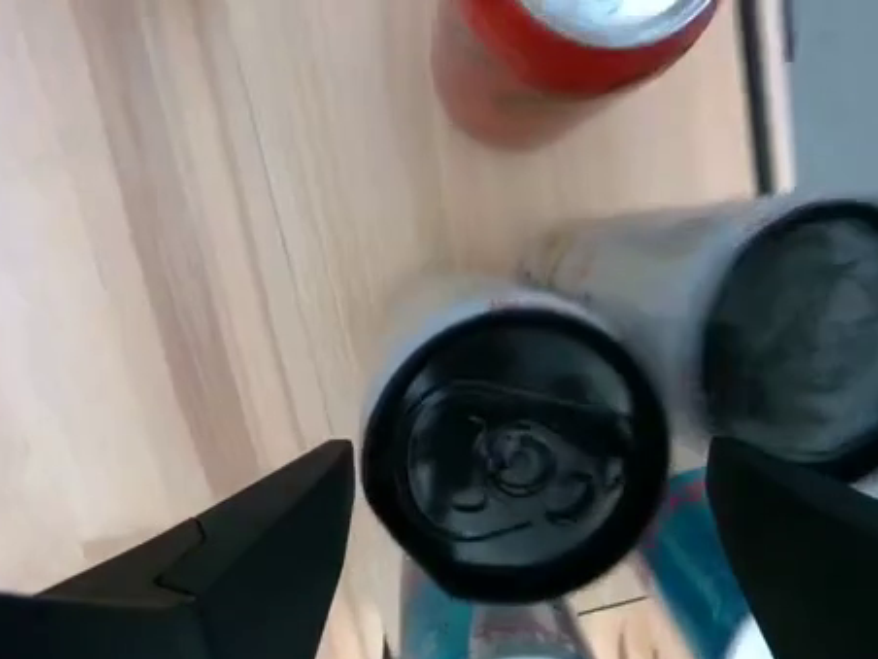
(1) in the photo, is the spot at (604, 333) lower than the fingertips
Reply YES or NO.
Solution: NO
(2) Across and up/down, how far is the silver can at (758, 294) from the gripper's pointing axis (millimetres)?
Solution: right: 41 mm, then up: 25 mm
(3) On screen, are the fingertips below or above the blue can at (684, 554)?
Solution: above
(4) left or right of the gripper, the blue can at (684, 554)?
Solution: right
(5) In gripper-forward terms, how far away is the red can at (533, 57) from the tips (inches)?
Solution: 2.5 in
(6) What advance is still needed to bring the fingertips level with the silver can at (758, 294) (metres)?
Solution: 0.016 m
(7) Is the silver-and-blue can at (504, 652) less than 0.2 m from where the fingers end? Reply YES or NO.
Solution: YES
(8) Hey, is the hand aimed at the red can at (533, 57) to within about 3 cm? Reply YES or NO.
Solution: NO
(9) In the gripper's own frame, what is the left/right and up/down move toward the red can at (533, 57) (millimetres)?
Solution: right: 2 mm, then up: 69 mm
